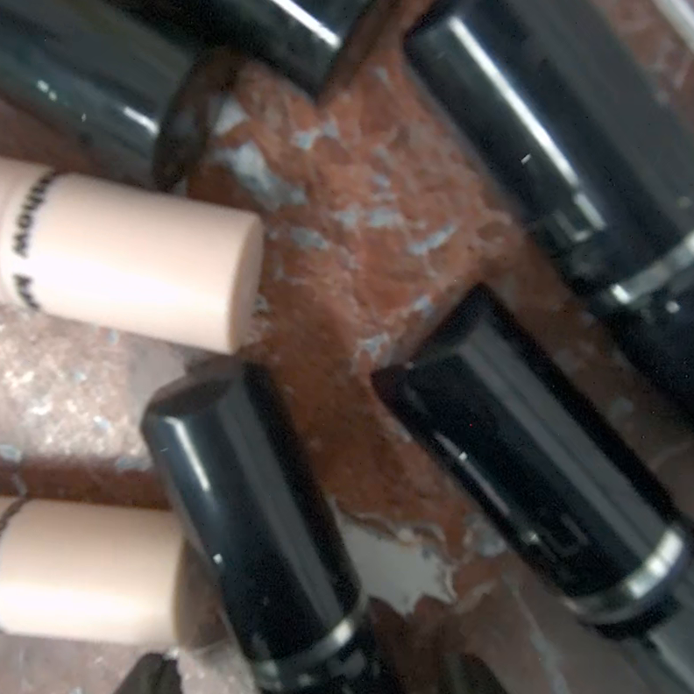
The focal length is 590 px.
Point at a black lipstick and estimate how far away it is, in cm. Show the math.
Position in the image: (223, 440)
Endpoints: (241, 647), (362, 592)
Span in the image = sqrt((362 - 241)^2 + (647 - 592)^2) = 133 px
Physical span: about 1.8 cm
Distance from the camera = focal length * physical span / span in the image = 590 * 1.8 / 133 = 8.0 cm
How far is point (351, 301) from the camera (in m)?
0.090
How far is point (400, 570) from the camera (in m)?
0.097
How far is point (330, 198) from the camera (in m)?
0.087
